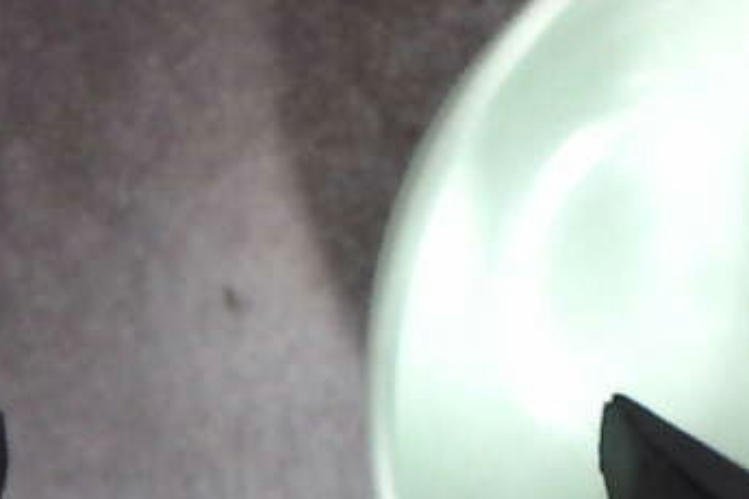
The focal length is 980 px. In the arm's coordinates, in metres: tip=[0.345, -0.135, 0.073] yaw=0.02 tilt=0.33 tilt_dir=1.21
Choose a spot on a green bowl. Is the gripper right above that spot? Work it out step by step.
Green bowl: at (693, 196)
Going straight down, the gripper lands at: (277, 346)
Gap right in the picture ≈ 0.072 m
Gap up in the picture ≈ 0.027 m
Picture right, in the arm's axes = (cos(yaw), sin(yaw)) = (cos(0.02), sin(0.02)) = (1.000, 0.020)
Picture up, in the arm's axes = (-sin(yaw), cos(yaw)) = (-0.020, 1.000)
Move = gap right × picture right + gap up × picture up = 0.072 × (1.000, 0.020) + 0.027 × (-0.020, 1.000) = (0.071, 0.028) m
New position = tip + move = (0.345, -0.135) + (0.071, 0.028) = (0.416, -0.107) m
Length of the move = √(0.071² + 0.028²) = 0.076 m
Lined up (within 0.02 m)? 0.076 ≥ 0.02, so no
